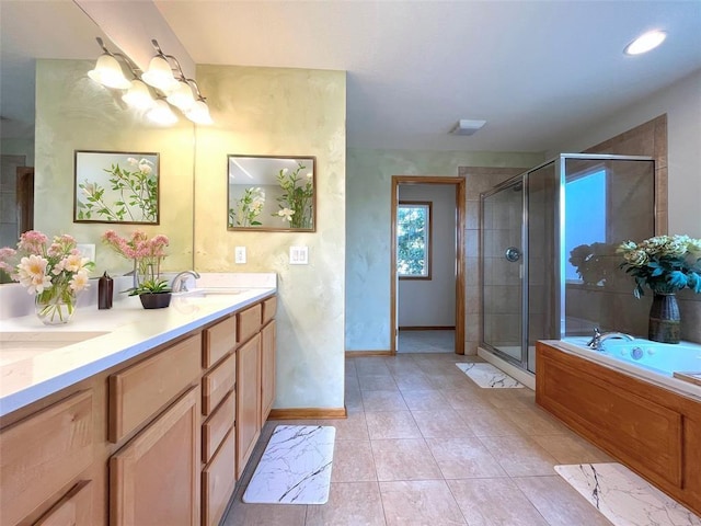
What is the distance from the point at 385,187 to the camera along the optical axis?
3.36m

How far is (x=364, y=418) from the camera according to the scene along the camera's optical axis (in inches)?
77.4

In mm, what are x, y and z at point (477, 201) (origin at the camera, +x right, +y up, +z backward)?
(1473, 720, -3396)

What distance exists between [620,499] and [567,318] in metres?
1.29

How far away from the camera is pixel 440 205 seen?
4.71 m

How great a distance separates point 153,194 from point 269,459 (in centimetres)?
158

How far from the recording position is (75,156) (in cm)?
114

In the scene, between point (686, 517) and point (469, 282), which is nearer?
point (686, 517)

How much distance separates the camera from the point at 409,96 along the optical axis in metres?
2.27

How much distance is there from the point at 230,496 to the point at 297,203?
5.12 ft

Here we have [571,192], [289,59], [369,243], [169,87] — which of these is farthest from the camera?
[369,243]

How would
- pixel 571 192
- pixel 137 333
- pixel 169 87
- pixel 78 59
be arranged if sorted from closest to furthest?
pixel 137 333, pixel 78 59, pixel 169 87, pixel 571 192

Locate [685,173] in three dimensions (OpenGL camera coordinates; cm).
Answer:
(231, 62, -202)

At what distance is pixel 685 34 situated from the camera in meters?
1.63

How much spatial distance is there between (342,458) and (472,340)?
7.70 ft

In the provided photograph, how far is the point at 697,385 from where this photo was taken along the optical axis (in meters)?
1.25

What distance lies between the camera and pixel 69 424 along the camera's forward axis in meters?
0.46

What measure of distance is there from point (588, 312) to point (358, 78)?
2.59 m

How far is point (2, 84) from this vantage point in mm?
825

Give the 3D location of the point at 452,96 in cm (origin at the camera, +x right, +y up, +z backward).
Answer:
(80, 129, -228)

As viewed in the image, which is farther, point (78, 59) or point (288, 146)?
point (288, 146)

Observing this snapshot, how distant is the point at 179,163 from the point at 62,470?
175 cm

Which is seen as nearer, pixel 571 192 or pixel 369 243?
pixel 571 192
